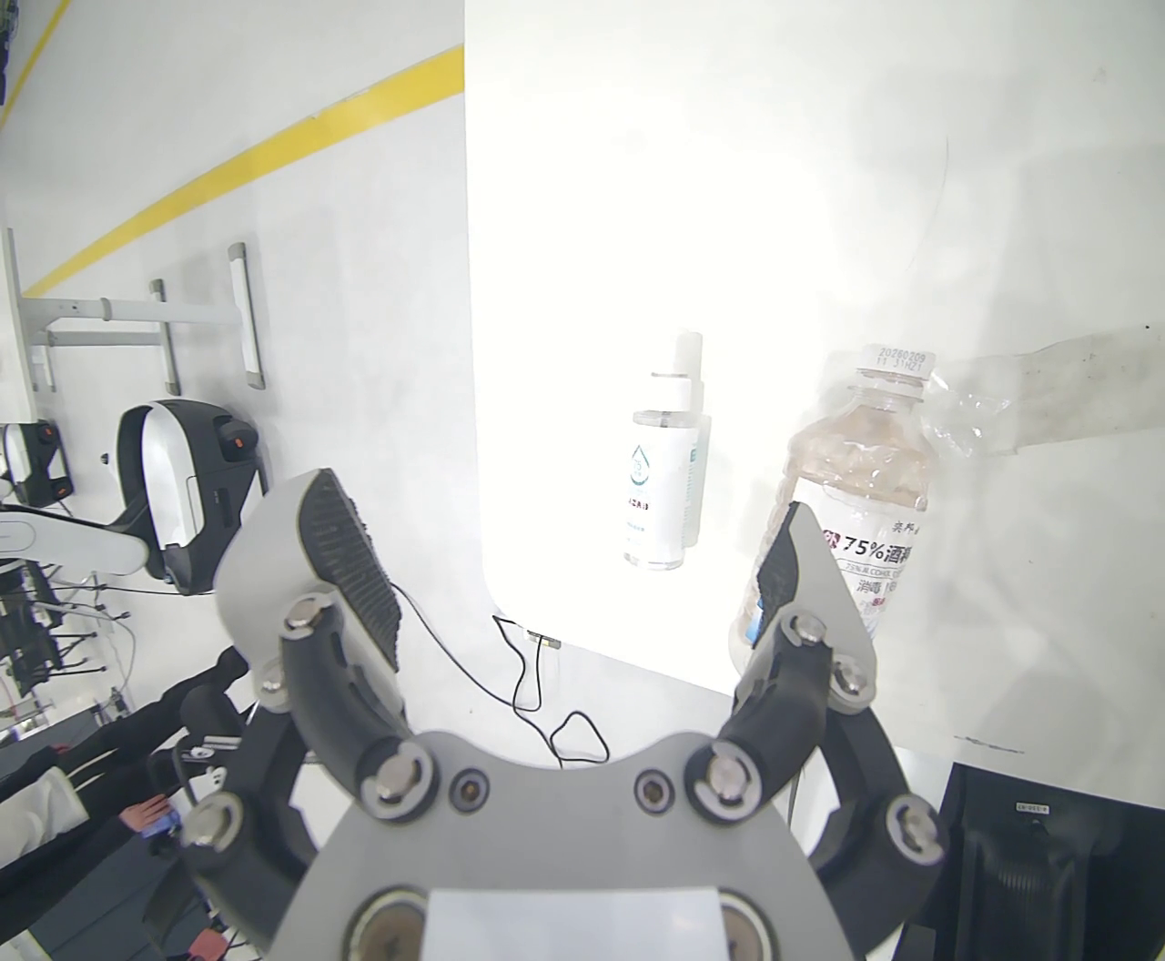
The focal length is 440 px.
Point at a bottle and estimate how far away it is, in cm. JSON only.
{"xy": [665, 431], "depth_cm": 24.6}
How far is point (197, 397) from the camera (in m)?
1.75
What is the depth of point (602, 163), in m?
0.26
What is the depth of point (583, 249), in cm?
27.7
